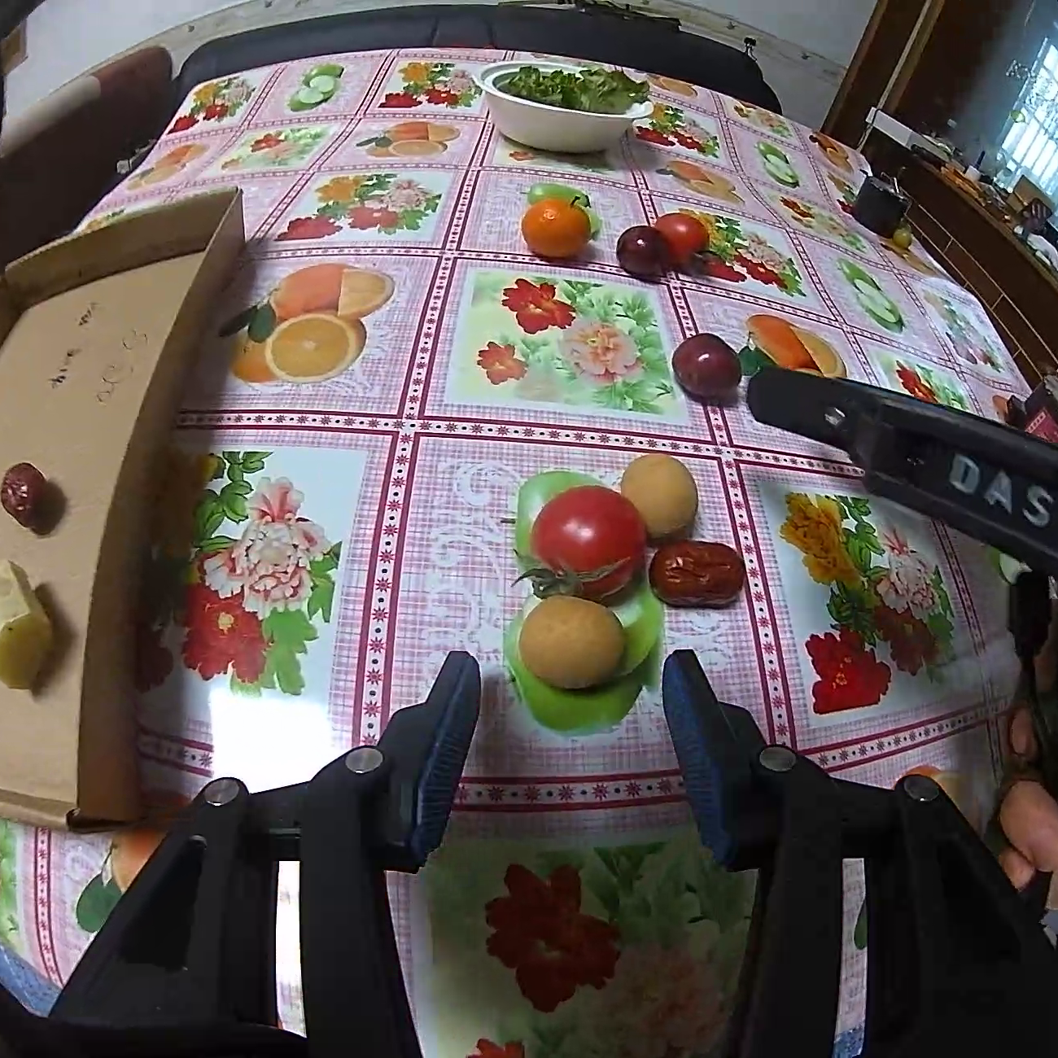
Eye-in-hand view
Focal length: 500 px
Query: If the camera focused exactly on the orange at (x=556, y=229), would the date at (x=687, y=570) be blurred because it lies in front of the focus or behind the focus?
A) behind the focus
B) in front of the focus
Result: B)
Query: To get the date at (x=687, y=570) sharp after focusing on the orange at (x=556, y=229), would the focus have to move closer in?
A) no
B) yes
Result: B)
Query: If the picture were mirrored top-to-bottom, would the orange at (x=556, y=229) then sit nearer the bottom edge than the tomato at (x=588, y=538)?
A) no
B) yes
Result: B)
